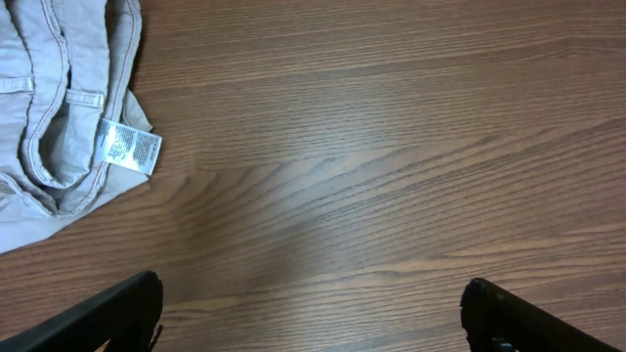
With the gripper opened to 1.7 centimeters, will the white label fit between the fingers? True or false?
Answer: False
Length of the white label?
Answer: The estimate for the length of the white label is 5.5 centimeters.
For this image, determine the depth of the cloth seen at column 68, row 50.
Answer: The cloth seen at column 68, row 50 sits 26.8 centimeters from the camera.
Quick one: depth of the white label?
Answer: The distance between the lens and the white label is 28.4 centimeters.
